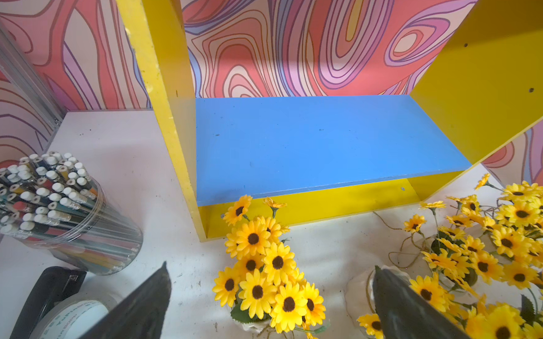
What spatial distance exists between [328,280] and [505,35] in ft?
1.569

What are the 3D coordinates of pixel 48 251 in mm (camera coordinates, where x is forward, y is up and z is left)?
(233, -85, 249)

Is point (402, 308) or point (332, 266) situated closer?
point (402, 308)

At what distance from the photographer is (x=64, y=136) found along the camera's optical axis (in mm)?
458

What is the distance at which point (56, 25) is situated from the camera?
39.1 centimetres

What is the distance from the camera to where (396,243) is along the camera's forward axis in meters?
0.434

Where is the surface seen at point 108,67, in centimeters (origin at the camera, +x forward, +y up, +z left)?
(46.5, 22.1, 37.4)

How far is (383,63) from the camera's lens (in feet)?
2.103

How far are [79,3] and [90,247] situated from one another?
0.420m

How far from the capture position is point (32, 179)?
20.5 cm

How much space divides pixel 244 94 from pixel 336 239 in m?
0.443

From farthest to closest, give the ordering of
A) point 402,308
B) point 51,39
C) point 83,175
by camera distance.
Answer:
point 51,39 > point 83,175 > point 402,308

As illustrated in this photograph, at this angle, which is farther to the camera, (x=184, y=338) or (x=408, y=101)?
(x=408, y=101)

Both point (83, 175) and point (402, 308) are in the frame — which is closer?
point (402, 308)

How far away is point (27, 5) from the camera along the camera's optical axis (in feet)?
1.186

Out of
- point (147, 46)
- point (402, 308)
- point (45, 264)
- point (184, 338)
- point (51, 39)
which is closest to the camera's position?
point (402, 308)

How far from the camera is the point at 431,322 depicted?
0.066 meters

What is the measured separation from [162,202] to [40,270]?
0.611 ft

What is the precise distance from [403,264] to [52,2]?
0.799 meters

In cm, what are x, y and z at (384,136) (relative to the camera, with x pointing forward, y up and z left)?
(39.6, 5.9, -21.7)

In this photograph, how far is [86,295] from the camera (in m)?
0.280

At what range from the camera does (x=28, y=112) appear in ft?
1.421

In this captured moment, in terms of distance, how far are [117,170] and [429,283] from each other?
1.821 feet
